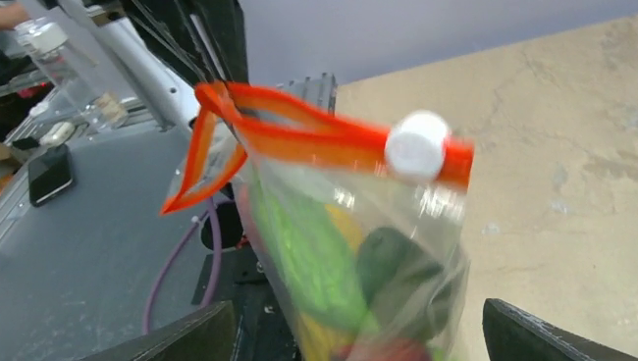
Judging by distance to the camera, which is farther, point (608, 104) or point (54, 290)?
point (54, 290)

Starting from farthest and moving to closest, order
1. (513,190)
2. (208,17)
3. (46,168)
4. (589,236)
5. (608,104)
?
(46,168)
(608,104)
(513,190)
(589,236)
(208,17)

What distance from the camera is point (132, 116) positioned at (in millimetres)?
858

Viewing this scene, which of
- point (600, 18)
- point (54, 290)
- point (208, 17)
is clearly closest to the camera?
point (208, 17)

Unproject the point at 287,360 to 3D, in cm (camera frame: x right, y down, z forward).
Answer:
(-2.8, 16.2, 37.9)

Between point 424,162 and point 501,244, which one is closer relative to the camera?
point 424,162

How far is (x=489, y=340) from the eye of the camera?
0.130 metres

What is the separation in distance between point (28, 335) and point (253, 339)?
0.965 feet

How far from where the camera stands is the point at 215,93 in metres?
0.189

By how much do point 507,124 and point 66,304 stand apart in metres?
0.572

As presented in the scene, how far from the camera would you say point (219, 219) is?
0.526m

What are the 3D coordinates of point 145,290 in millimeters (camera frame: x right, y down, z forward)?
(-196, 127, 500)

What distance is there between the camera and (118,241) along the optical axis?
0.583 metres

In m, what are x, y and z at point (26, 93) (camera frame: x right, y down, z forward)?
(-0.900, -0.267, 1.419)

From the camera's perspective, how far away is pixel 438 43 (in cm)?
65.7

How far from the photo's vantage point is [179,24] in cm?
18.4

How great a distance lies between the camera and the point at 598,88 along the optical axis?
0.486 meters

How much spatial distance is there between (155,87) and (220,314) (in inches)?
13.70

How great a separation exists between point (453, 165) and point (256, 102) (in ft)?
0.304

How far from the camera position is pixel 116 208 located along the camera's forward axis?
2.104 feet

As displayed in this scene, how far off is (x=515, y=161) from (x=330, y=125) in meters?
0.395

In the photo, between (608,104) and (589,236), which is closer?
(589,236)

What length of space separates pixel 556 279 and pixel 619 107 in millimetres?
245
